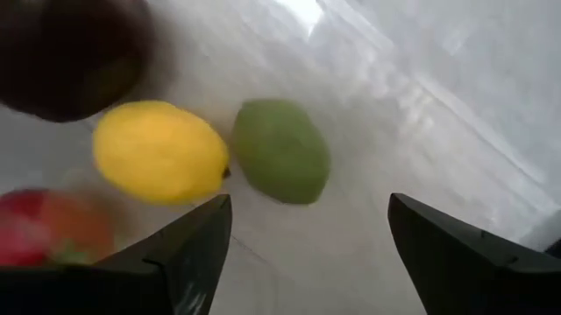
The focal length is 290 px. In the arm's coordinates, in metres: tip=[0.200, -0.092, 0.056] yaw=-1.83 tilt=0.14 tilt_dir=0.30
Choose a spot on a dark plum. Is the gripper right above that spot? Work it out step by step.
Dark plum: at (70, 52)
Going straight down, the gripper lands at: (310, 165)
Offset right in the picture ≈ -0.095 m
Offset up in the picture ≈ 0.058 m
Picture right, in the arm's axes = (cos(yaw), sin(yaw)) = (cos(-1.83), sin(-1.83)) = (-0.256, -0.967)
Picture up, in the arm's axes = (-sin(yaw), cos(yaw)) = (0.967, -0.256)
Move = offset right × picture right + offset up × picture up = -0.095 × (-0.256, -0.967) + 0.058 × (0.967, -0.256) = (0.080, 0.077) m
Target = tip + move = (0.200, -0.092) + (0.080, 0.077) = (0.280, -0.015) m
Distance to move = √(0.080² + 0.077²) = 0.111 m
Lined up (within 0.02 m)? 0.111 ≥ 0.02, so no
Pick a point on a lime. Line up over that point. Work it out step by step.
Lime: at (280, 150)
Going straight down, the gripper lands at: (310, 165)
Offset right in the picture ≈ -0.018 m
Offset up in the picture ≈ 0.009 m
Picture right, in the arm's axes = (cos(yaw), sin(yaw)) = (cos(-1.83), sin(-1.83)) = (-0.256, -0.967)
Picture up, in the arm's axes = (-sin(yaw), cos(yaw)) = (0.967, -0.256)
Move = offset right × picture right + offset up × picture up = -0.018 × (-0.256, -0.967) + 0.009 × (0.967, -0.256) = (0.013, 0.015) m
Target = tip + move = (0.200, -0.092) + (0.013, 0.015) = (0.213, -0.077) m
Distance to move = √(0.013² + 0.015²) = 0.01985 m
Lined up already (within 0.02 m)? 0.01985 < 0.02, so yes
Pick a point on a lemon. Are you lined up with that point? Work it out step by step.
Lemon: at (160, 150)
Going straight down, the gripper lands at: (310, 165)
Offset right in the picture ≈ -0.065 m
Offset up in the picture ≈ 0.018 m
Picture right, in the arm's axes = (cos(yaw), sin(yaw)) = (cos(-1.83), sin(-1.83)) = (-0.256, -0.967)
Picture up, in the arm's axes = (-sin(yaw), cos(yaw)) = (0.967, -0.256)
Move = offset right × picture right + offset up × picture up = -0.065 × (-0.256, -0.967) + 0.018 × (0.967, -0.256) = (0.034, 0.058) m
Target = tip + move = (0.200, -0.092) + (0.034, 0.058) = (0.234, -0.034) m
Distance to move = √(0.034² + 0.058²) = 0.067 m
Lined up (within 0.02 m)? 0.067 ≥ 0.02, so no
